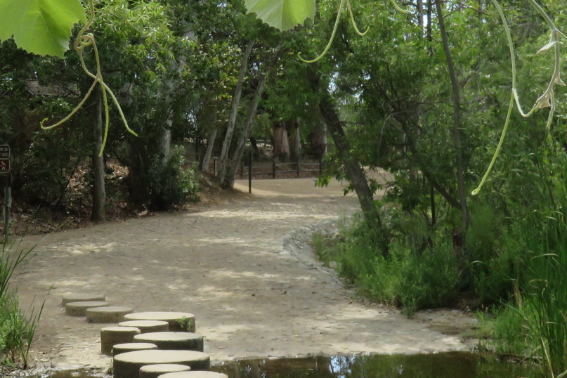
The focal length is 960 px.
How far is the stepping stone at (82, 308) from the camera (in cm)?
760.2
